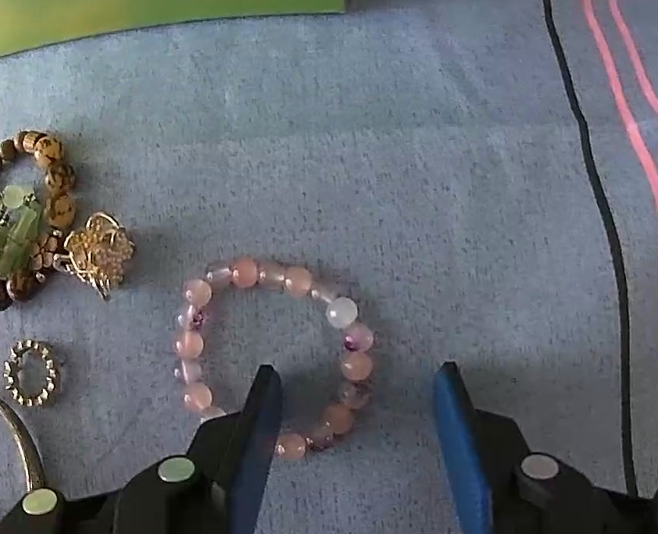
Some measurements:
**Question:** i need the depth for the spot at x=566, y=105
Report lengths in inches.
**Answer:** 5.7 in

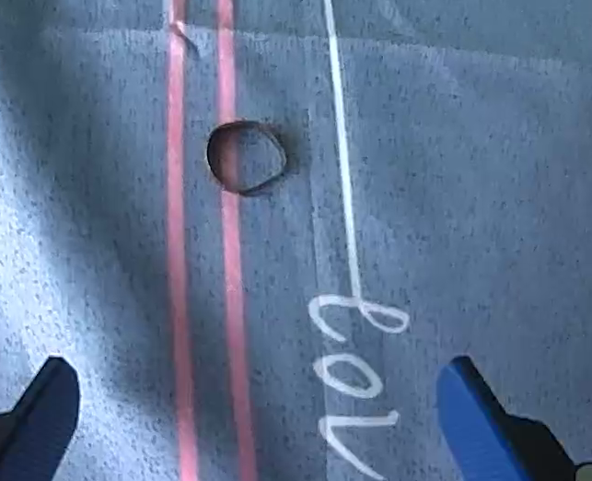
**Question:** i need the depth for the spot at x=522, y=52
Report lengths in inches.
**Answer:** 6.8 in

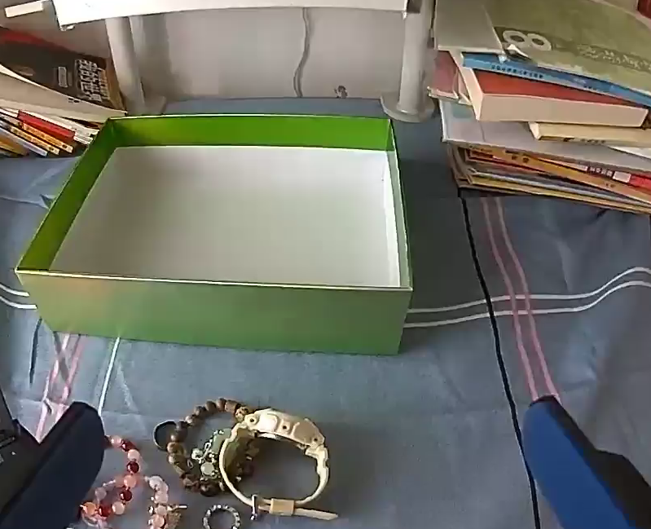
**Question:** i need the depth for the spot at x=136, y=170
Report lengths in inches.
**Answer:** 18.8 in

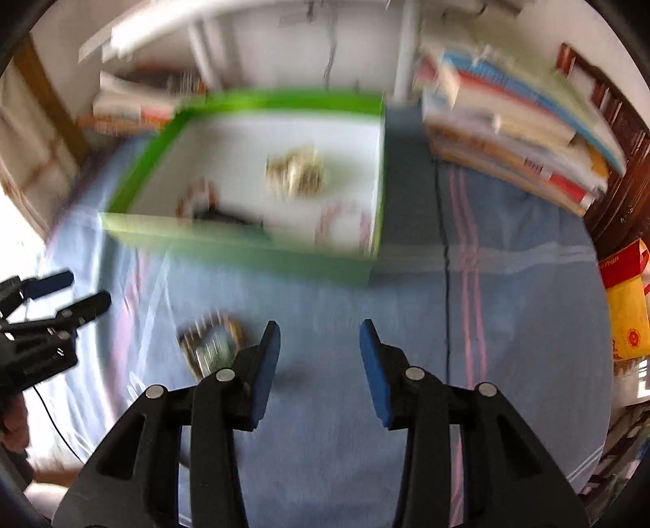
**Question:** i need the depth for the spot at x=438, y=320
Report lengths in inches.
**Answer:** 8.0 in

